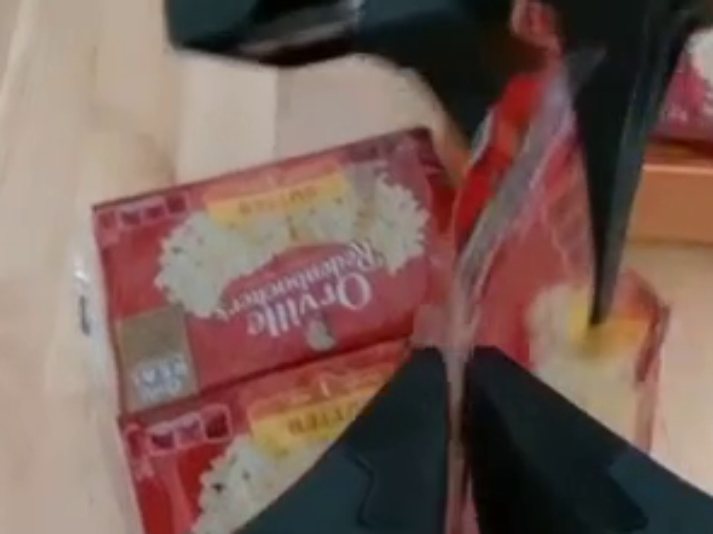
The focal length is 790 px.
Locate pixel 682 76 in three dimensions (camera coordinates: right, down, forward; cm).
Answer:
(14.1, -8.2, 32.9)

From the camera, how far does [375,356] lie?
0.314 m

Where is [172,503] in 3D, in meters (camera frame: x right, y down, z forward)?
(-0.065, 0.084, 0.283)

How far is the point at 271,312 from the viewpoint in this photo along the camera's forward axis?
0.322 m

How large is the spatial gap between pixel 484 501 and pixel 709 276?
29.3cm

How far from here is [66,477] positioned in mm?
304

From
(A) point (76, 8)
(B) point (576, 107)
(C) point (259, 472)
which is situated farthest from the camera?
(A) point (76, 8)

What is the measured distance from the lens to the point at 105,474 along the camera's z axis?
0.998 ft

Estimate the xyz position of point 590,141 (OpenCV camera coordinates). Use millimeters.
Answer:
(50, -27, 164)

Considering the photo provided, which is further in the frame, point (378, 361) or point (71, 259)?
point (71, 259)

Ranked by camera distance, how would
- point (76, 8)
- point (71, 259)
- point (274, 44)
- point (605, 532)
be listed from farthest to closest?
point (76, 8) > point (71, 259) > point (274, 44) > point (605, 532)

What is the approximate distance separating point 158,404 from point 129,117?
156 millimetres

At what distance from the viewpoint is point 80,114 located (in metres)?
0.387

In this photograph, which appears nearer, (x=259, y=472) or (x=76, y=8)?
(x=259, y=472)

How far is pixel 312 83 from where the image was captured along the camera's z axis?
0.397m

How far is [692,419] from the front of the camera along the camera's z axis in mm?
315

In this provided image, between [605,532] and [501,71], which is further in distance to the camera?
[501,71]

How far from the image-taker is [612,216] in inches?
6.54

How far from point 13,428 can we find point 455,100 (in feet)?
0.753

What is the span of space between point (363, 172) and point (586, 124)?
0.656ft

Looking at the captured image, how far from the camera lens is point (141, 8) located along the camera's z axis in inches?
16.66

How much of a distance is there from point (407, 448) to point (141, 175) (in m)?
0.321

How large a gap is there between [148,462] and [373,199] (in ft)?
0.473
